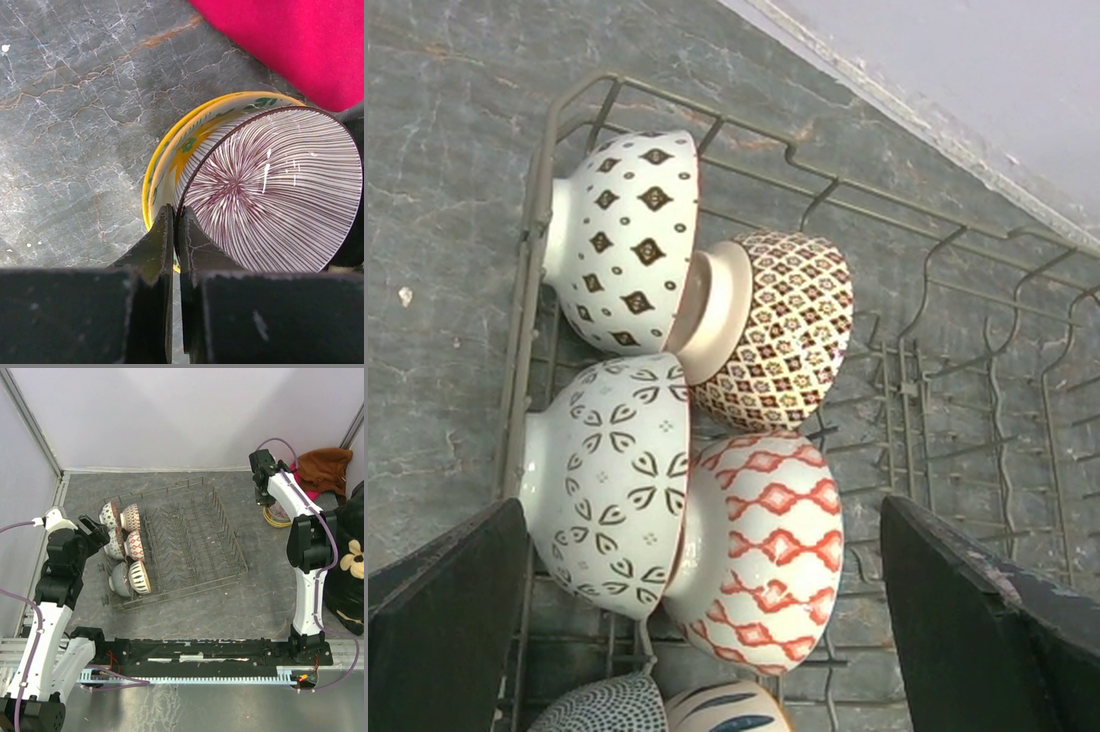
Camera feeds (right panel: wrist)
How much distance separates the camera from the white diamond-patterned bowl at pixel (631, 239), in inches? 11.8 inches or so.
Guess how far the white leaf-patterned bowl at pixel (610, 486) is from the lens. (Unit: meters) About 0.263 meters.
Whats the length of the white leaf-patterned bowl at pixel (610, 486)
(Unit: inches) Roughly 3.9 inches at its longest.
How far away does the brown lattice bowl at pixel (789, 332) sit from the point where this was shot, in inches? Looks like 12.9 inches.
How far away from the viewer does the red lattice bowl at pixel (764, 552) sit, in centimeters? I'd say 28.9 centimeters.
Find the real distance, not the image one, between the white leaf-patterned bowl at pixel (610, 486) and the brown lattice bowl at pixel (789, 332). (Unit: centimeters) Around 11.7 centimeters.
